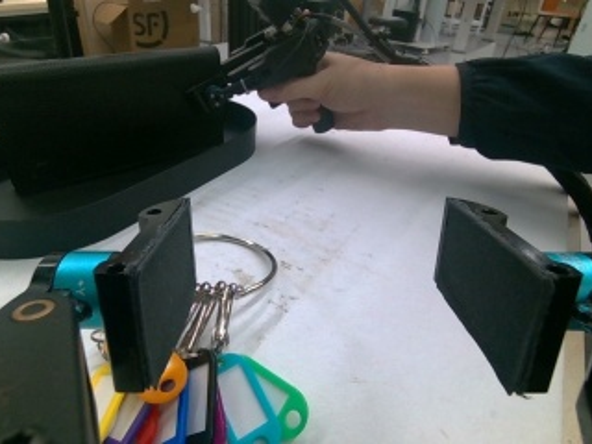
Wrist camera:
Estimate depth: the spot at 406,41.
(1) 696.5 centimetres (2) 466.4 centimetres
(2)
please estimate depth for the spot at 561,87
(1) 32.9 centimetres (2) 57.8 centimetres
(1)
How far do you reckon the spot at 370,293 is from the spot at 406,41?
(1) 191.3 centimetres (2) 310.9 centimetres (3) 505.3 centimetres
(3)
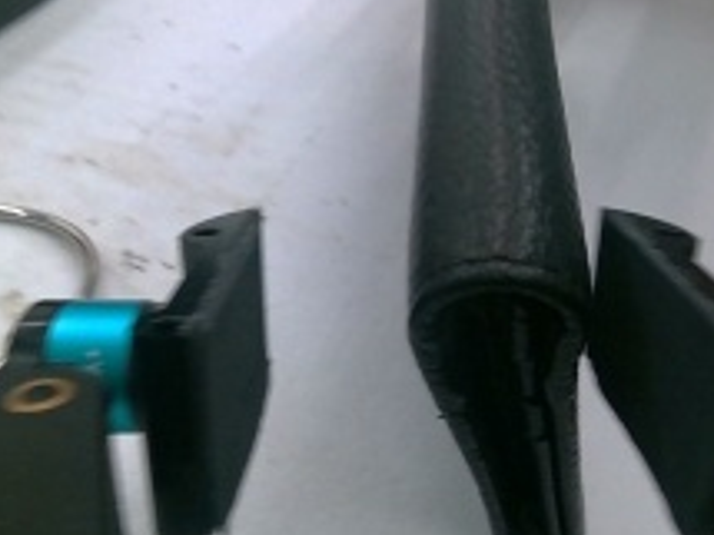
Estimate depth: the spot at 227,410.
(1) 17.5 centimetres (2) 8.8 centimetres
(2)
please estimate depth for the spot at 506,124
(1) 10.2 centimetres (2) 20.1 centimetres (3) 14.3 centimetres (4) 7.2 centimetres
(1)
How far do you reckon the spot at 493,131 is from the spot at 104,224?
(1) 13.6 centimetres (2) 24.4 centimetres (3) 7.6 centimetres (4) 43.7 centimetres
(1)
